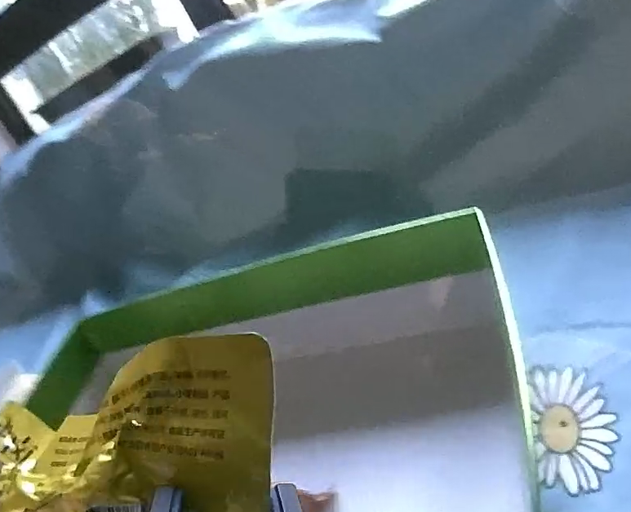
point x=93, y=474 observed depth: 11.5 cm
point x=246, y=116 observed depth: 45.7 cm
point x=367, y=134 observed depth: 42.0 cm
